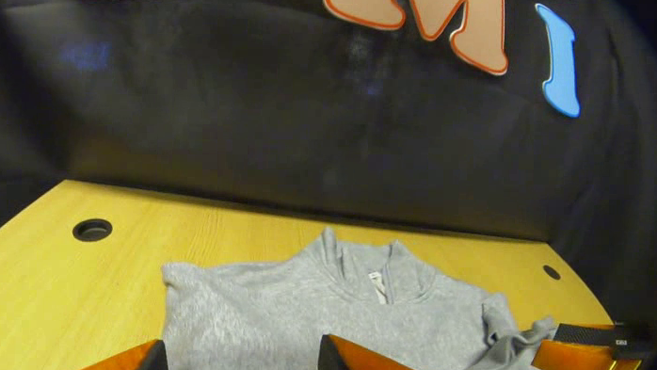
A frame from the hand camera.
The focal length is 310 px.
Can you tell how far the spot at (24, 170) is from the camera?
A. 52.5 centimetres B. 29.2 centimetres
B. 29.2 centimetres
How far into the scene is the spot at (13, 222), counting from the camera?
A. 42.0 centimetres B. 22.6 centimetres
B. 22.6 centimetres
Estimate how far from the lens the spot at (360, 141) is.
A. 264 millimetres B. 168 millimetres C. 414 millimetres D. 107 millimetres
C. 414 millimetres
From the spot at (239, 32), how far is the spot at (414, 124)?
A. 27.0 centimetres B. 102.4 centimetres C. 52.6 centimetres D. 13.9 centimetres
A. 27.0 centimetres
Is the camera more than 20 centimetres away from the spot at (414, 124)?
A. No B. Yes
B. Yes
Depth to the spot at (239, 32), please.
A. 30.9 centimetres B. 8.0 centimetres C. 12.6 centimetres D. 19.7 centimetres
A. 30.9 centimetres
